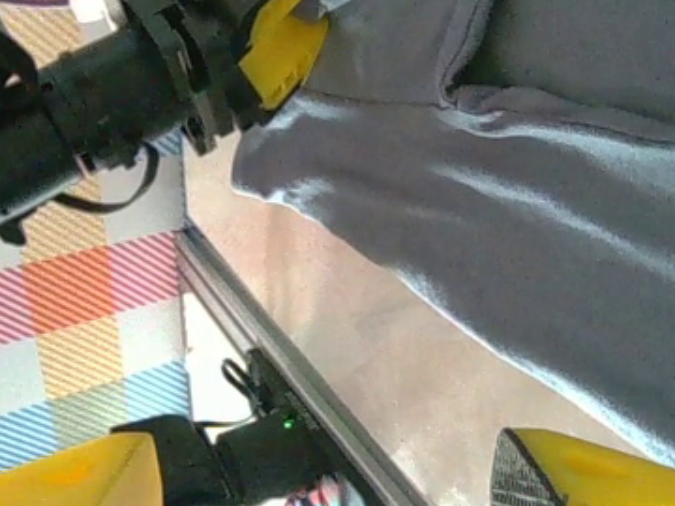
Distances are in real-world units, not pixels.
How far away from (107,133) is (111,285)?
1.607ft

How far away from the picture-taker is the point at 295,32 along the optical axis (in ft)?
1.267

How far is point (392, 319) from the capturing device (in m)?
0.429

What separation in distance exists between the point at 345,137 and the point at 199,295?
397 mm

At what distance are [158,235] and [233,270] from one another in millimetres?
179

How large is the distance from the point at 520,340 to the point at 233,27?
0.191 meters

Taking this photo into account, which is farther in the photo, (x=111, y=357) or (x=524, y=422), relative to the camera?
(x=111, y=357)

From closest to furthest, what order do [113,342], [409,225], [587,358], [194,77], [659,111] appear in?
1. [659,111]
2. [587,358]
3. [194,77]
4. [409,225]
5. [113,342]

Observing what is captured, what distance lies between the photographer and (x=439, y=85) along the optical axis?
1.003ft

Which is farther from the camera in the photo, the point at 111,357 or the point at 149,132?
the point at 111,357

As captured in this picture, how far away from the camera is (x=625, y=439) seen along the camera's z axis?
289mm

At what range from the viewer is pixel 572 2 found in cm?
25.8

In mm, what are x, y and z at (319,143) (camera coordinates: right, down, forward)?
(-11, -68, 447)

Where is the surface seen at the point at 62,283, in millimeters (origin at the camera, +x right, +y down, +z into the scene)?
(-289, 32, 770)

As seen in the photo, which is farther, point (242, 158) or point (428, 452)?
point (242, 158)

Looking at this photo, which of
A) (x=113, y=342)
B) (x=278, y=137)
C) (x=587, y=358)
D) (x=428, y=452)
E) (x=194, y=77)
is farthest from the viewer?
(x=113, y=342)

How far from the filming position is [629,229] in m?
0.262

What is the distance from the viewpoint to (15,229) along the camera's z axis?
1.163 ft

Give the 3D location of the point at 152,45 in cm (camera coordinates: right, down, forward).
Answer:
(-8.6, -9.6, 33.3)

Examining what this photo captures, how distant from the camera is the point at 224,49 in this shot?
33.1 centimetres

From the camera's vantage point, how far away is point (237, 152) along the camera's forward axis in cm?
51.3

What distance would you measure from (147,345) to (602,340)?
65.8cm

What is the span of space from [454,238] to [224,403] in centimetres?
49.2
